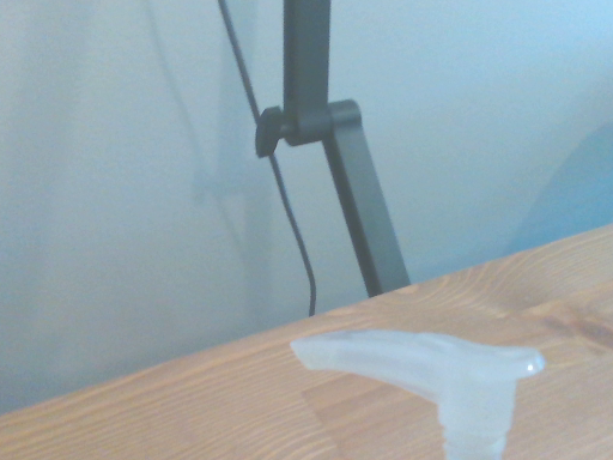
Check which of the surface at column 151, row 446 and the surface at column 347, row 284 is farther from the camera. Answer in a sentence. The surface at column 347, row 284 is further.
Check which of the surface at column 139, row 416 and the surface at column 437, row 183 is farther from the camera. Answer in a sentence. The surface at column 437, row 183 is further.
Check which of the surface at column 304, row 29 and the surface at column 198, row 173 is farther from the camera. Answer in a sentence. The surface at column 198, row 173 is further.
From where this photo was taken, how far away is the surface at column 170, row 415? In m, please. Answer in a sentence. I'd estimate 0.321 m.
